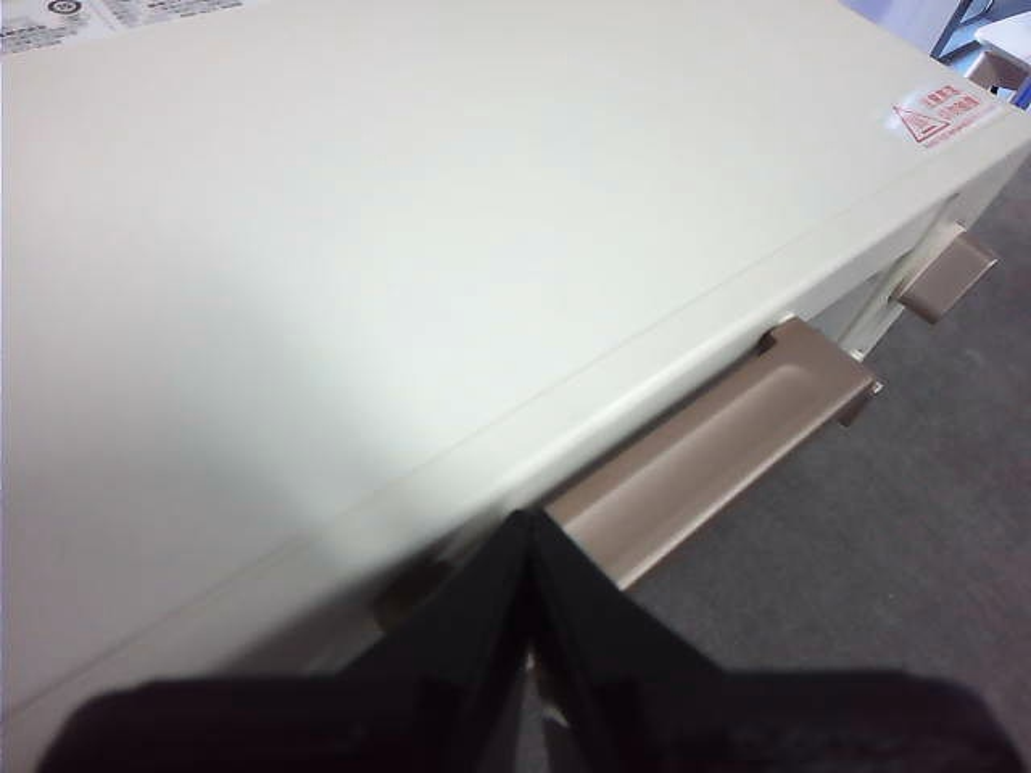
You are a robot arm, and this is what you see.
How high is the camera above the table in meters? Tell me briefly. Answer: It's 0.118 m up.
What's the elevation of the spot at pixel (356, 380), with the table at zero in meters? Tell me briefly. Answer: It's 0.000 m up.
